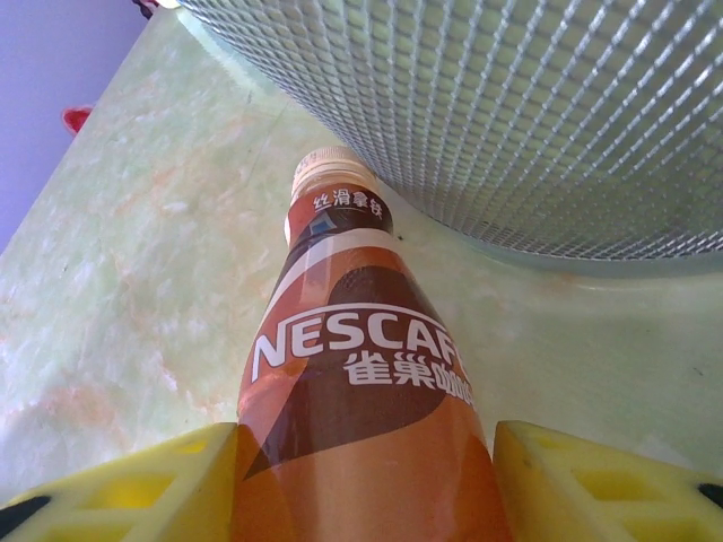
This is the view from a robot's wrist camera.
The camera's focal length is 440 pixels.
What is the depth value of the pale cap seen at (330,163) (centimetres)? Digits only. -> 15.6
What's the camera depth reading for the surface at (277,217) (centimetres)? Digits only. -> 22.8
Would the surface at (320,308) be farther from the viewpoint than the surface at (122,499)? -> Yes
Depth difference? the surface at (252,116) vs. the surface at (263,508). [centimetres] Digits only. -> 21.2
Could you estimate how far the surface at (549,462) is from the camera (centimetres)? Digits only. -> 7.0
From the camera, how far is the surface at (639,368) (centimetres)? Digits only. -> 11.5
